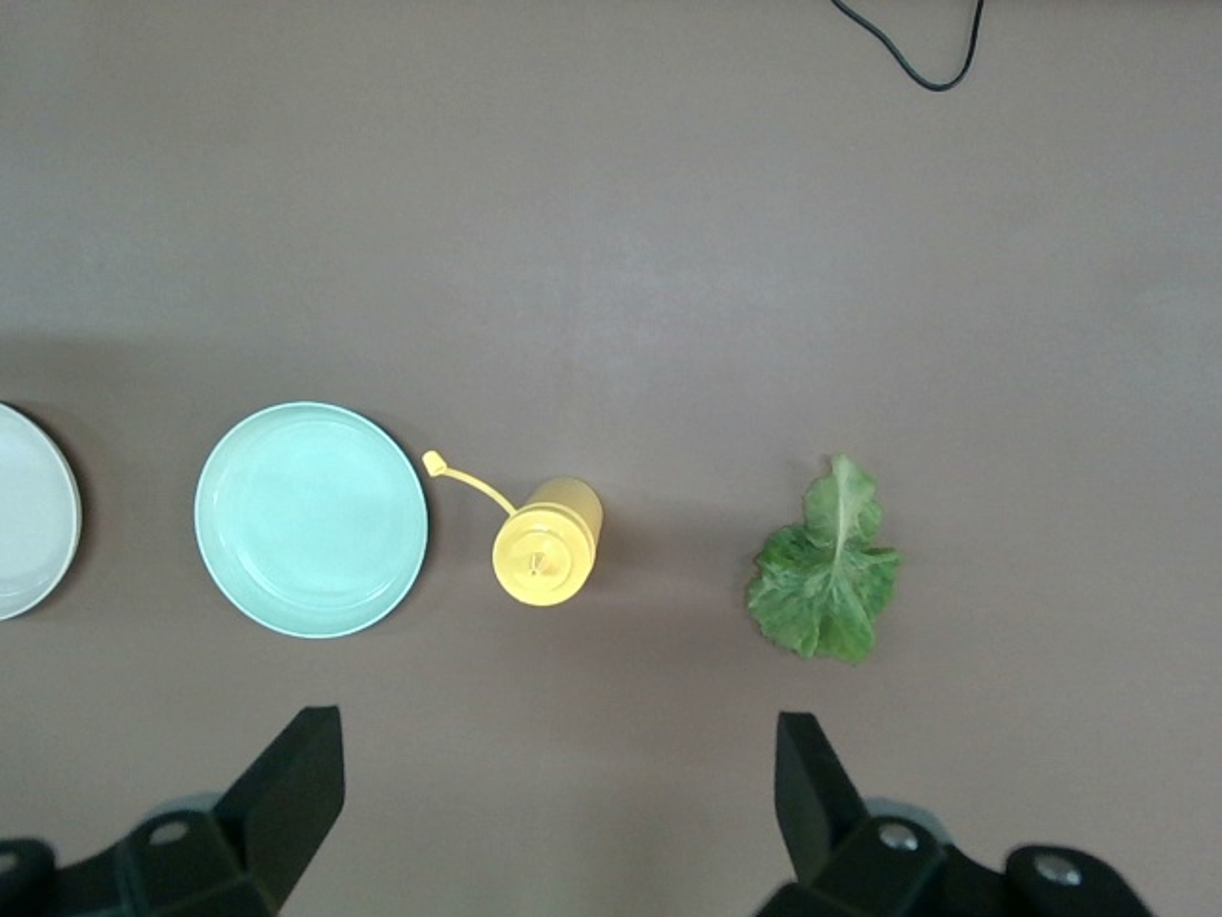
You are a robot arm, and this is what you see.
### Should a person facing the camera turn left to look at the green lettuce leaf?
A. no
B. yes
B. yes

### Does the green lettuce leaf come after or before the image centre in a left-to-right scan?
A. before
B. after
B. after

